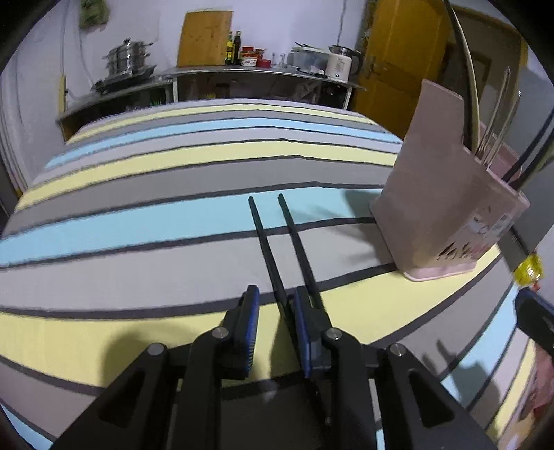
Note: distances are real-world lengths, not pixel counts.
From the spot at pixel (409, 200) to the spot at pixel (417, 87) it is 1.81 metres.
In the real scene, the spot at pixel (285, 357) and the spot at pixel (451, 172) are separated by 0.15 metres, point to point.
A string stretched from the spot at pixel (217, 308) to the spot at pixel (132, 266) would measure 0.07 metres.
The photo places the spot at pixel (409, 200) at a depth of 0.14 metres.
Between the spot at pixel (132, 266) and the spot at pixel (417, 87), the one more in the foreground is the spot at pixel (132, 266).
